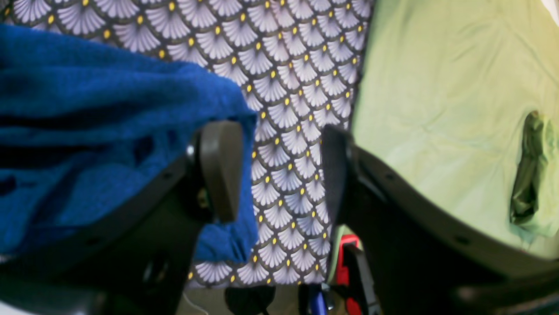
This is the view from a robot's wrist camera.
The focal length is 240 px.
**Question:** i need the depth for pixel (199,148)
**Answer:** Approximately 83 mm.

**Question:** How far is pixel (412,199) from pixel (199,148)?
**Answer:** Approximately 70 mm.

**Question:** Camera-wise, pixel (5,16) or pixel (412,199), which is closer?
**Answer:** Pixel (412,199).

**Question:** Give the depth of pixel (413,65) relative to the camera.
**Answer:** Approximately 315 mm.

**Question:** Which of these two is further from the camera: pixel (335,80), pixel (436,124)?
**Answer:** Pixel (436,124).

